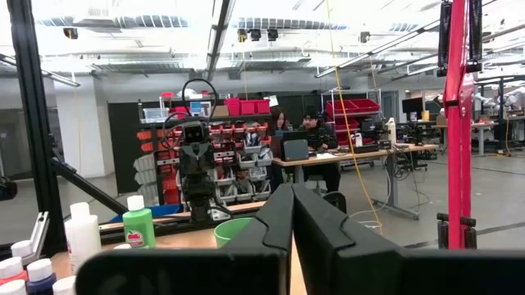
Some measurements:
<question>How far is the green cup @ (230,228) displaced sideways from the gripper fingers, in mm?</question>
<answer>My estimate is 65 millimeters to the left.</answer>
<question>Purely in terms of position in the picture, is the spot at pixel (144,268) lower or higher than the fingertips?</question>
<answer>The spot at pixel (144,268) is lower in the picture.</answer>
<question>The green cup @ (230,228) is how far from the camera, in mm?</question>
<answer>439 millimeters or so.</answer>
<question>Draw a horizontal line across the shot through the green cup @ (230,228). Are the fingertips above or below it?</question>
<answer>The fingertips appear above the green cup @ (230,228) in the shot.</answer>
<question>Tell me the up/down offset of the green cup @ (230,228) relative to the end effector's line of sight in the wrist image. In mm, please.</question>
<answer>Offset is 219 millimeters down.</answer>
